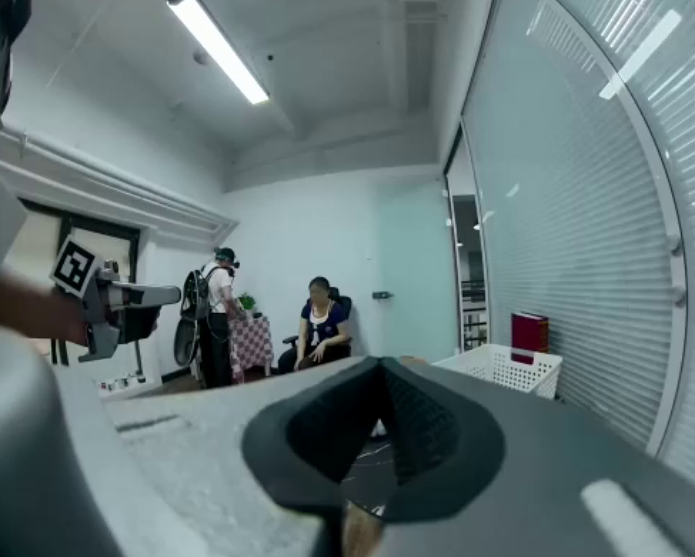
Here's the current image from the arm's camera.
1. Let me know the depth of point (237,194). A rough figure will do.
around 304 cm
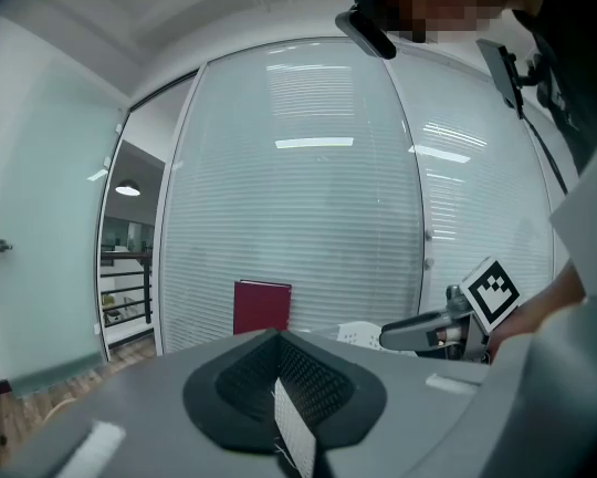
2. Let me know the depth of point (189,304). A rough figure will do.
around 62 cm
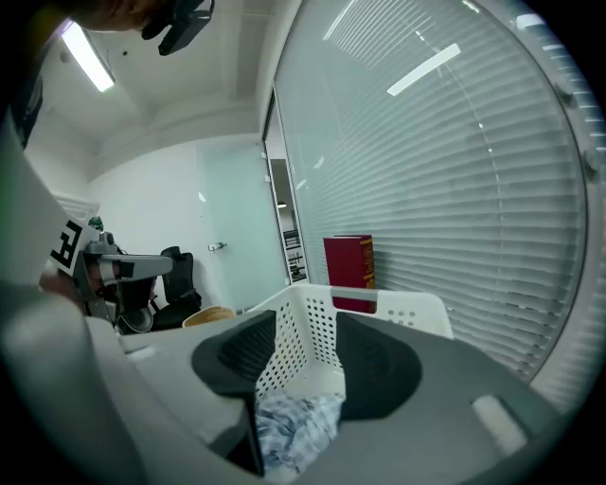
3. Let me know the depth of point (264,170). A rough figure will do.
around 182 cm
